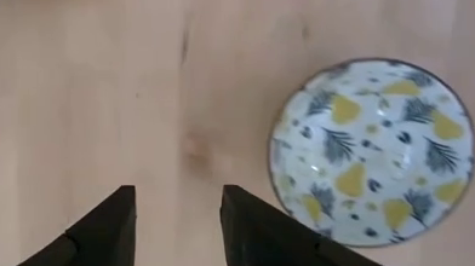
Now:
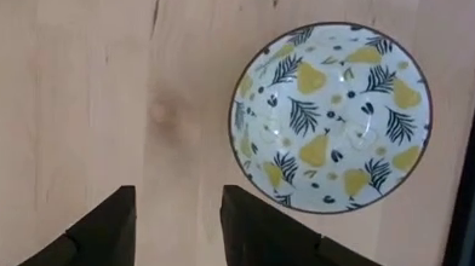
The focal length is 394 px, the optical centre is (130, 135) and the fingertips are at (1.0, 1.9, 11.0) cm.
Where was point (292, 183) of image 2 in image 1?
[331, 215]
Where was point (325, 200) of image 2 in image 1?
[366, 232]
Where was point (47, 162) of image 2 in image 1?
[78, 196]
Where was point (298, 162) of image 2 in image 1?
[335, 193]
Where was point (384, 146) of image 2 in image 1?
[424, 176]
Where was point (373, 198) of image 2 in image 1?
[417, 231]
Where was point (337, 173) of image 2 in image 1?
[376, 203]
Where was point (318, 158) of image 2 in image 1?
[354, 188]
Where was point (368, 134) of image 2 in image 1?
[407, 164]
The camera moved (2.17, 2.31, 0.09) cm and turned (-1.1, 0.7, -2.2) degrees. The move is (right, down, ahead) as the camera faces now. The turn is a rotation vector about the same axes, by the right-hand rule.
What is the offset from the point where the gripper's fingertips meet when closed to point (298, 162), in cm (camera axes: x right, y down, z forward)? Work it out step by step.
In image 1: (335, 193)
Lens distortion: small
Without the rotation = (335, 193) rotated by (1.1, -0.7, 2.2) degrees = (326, 193)
Parallax in y = 193 - 162 = 31 px
Pixels from centre = 193 - 135 = 58 px
Depth = (focal length * move down - pixels from centre * move ahead) / parallax = (394 * 2.31 - 58 * 0.09) / 31 = (910.14 - 5.22) / 31 = 904.92 / 31 = 29.2 cm
Right of the camera = (x - centre x) * depth / focal length = (298 - 130) * 29.2 / 394 = 12.5 cm
Down from the camera = (y - centre y) * depth / focal length = (162 - 135) * 29.2 / 394 = 2.0 cm
From the fingertips = (right, down, depth) - fingertips = (12.5, 2.0, 29.2) - (1.0, 1.9, 11.0) = (11.5, 0.1, 18.2) cm
Between the fingers? no
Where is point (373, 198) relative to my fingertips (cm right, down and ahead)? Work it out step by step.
In image 1: (417, 231)
Lens distortion: small
Without the rotation = (417, 231) rotated by (1.1, -0.7, 2.2) degrees = (405, 233)
Parallax in y = 233 - 198 = 35 px
Pixels from centre = 233 - 135 = 98 px
Depth = (focal length * move down - pixels from centre * move ahead) / parallax = (394 * 2.31 - 98 * 0.09) / 35 = (910.14 - 8.82) / 35 = 901.32 / 35 = 25.8 cm
Right of the camera: about 16.2 cm
Down from the camera: about 4.2 cm
From the fingertips = (right, down, depth) - fingertips = (16.2, 4.2, 25.8) - (1.0, 1.9, 11.0) = (15.2, 2.3, 14.8) cm
Between the fingers? no
